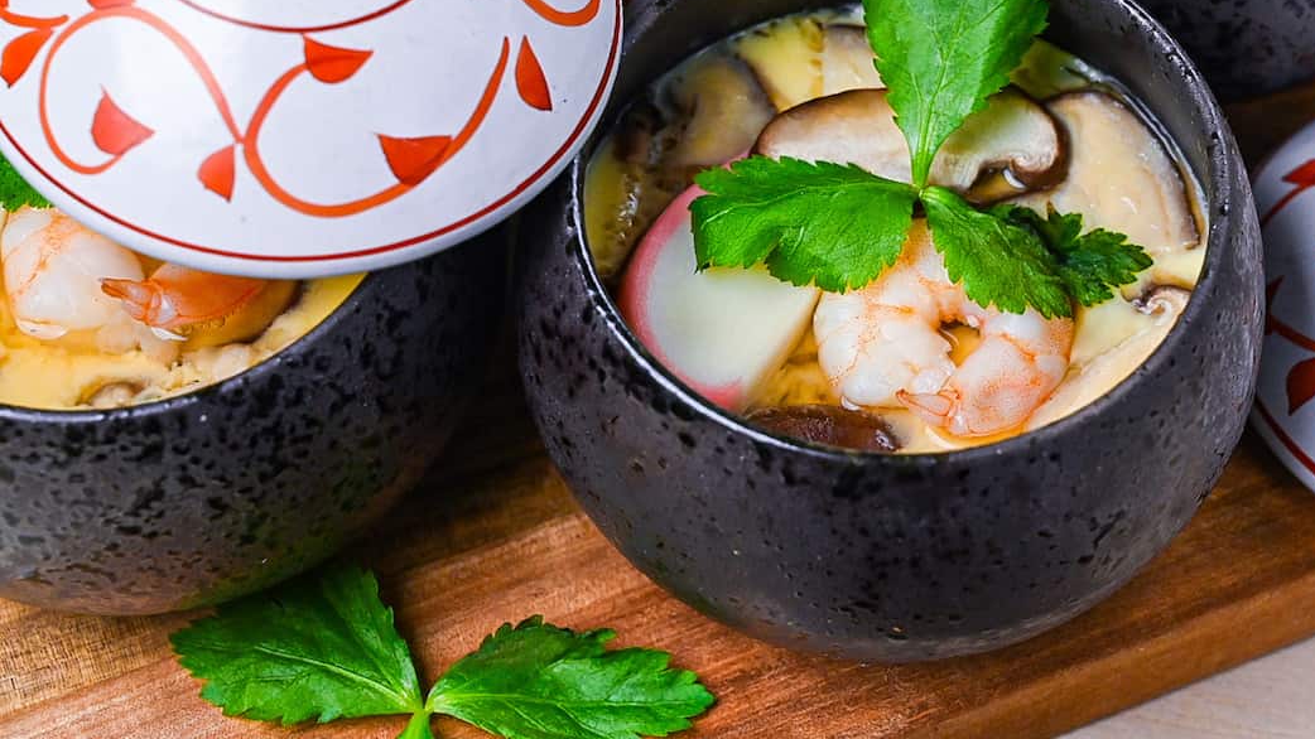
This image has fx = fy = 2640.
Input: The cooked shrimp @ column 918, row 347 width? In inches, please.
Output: 1.3 inches, roughly.
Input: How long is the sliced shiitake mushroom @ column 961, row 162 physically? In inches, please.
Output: I'd guess 1.6 inches.
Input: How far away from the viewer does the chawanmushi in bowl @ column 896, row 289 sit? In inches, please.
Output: The camera is 13.5 inches from the chawanmushi in bowl @ column 896, row 289.
